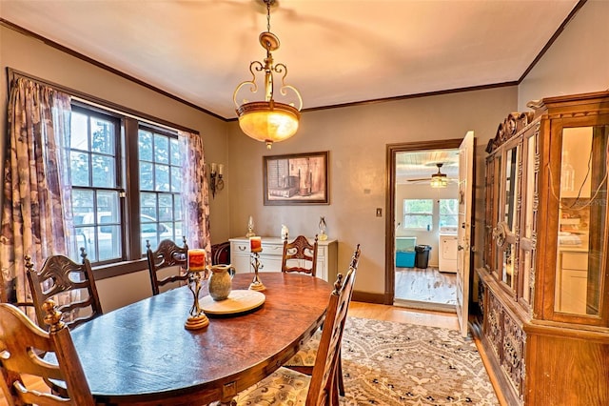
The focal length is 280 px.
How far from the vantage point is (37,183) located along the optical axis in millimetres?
2186

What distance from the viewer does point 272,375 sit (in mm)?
1576

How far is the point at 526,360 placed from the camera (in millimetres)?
1596

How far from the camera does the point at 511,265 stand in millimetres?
2096

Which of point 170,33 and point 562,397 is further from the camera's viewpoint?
point 170,33

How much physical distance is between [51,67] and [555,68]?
4.10 m

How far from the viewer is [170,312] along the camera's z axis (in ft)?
5.22

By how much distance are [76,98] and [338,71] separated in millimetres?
2428

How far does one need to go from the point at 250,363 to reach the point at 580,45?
2761 mm

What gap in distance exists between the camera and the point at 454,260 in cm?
586

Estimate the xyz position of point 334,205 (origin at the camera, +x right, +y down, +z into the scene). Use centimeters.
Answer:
(42, 3, 397)

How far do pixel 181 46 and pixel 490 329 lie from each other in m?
3.56

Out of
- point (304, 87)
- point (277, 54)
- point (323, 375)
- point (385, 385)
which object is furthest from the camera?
point (304, 87)

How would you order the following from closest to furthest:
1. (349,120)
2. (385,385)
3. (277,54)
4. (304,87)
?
(385,385)
(277,54)
(304,87)
(349,120)

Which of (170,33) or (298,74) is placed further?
(298,74)

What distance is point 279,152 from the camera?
4242 millimetres

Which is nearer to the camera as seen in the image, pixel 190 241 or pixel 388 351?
pixel 388 351

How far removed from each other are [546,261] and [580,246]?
0.67 feet

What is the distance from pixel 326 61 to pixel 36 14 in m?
2.21

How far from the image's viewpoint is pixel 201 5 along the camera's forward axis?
6.21 feet

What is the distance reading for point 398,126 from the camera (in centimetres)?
366

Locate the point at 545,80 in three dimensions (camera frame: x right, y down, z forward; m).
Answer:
(2.06, -1.05, 2.41)

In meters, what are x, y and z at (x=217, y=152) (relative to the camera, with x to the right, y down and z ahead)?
(-1.33, -0.76, 4.31)
